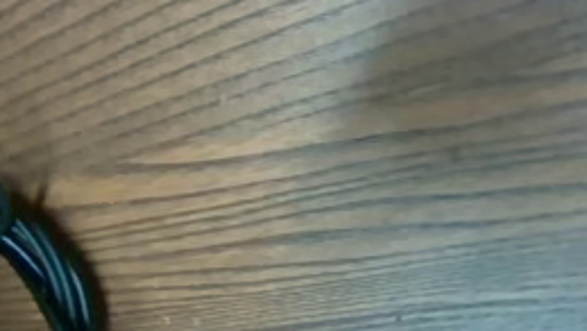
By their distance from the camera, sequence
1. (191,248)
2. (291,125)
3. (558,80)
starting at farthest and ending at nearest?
(191,248), (291,125), (558,80)

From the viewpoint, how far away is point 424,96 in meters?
0.237

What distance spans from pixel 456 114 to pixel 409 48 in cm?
2.5

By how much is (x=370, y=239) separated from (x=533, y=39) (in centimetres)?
8.1

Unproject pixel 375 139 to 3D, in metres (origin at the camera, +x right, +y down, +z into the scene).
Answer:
(0.026, -0.008, 0.244)

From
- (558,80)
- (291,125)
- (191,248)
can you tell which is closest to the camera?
(558,80)

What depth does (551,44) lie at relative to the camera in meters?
0.223

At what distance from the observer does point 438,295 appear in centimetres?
25.2

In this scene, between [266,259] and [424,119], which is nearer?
[424,119]

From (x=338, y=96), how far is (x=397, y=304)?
75 millimetres

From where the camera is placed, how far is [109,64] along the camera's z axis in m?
0.263

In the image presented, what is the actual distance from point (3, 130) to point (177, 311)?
98mm

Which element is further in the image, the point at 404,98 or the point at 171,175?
the point at 171,175

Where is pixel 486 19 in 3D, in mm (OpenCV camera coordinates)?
(57, -43, 226)

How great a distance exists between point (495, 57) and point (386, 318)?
0.095 meters

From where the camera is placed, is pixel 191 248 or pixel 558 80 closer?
pixel 558 80

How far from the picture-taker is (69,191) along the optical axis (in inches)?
11.09

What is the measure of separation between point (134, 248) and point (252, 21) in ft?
0.322

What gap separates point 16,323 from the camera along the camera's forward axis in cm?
30.6

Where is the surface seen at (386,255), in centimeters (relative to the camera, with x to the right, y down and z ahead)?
(3.2, 3.1, 25.3)

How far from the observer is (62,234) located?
0.945ft

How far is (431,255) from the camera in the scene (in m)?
0.249

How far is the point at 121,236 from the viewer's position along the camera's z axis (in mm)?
280
